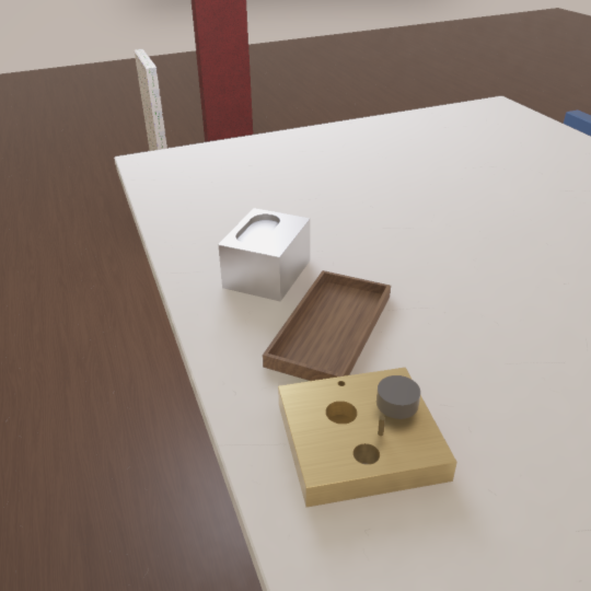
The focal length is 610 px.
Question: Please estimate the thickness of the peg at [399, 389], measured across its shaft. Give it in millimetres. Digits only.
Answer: 43

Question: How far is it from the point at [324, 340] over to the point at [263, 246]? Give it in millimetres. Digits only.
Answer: 155

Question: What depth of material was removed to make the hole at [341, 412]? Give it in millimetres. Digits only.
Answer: 21

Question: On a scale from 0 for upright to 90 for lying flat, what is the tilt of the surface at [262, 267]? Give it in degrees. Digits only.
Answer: 0

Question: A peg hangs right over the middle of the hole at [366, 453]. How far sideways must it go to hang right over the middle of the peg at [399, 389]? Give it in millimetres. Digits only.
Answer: 76

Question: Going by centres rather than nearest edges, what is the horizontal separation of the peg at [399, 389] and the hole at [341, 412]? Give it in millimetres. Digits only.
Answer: 60

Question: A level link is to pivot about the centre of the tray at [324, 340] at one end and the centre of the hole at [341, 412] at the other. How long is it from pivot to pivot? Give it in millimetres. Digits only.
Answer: 171

